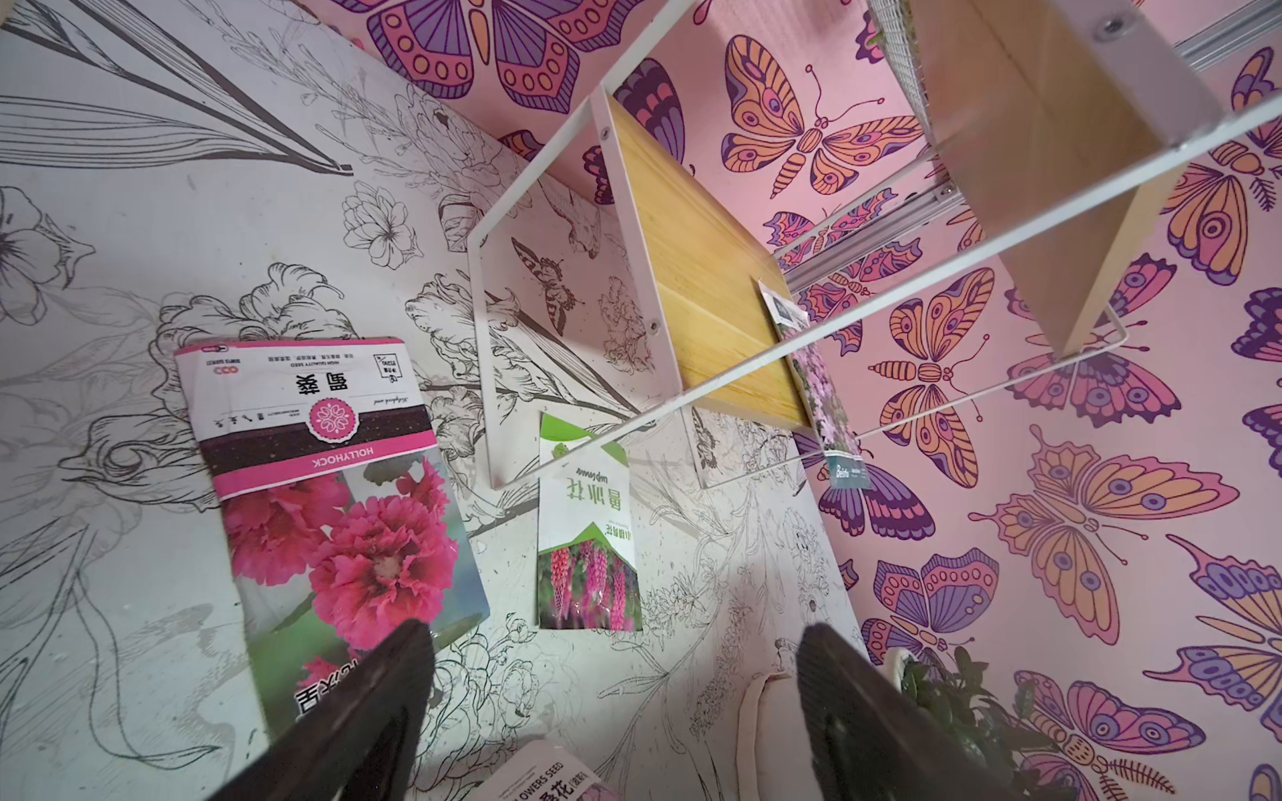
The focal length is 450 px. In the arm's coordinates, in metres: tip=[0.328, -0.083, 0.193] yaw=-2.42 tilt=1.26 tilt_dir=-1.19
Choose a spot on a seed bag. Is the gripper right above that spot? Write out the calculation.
Seed bag: pixel (818, 388)
Where the gripper would land: (312, 704)
Error right in the image ≈ 0.248 m
Error up in the image ≈ 0.208 m
Image right, in the arm's axes = (cos(yaw), sin(yaw)) = (cos(-2.42), sin(-2.42)) = (-0.751, -0.661)
Image up, in the arm's axes = (-sin(yaw), cos(yaw)) = (0.661, -0.751)
Move = error right × image right + error up × image up = 0.248 × (-0.751, -0.661) + 0.208 × (0.661, -0.751) = (-0.049, -0.320) m
Target = tip + move = (0.328, -0.083) + (-0.049, -0.320) = (0.279, -0.403) m
Distance to move = √((-0.049)² + (-0.320)²) = 0.324 m
Lined up (within 0.02 m)? 0.324 ≥ 0.02, so no
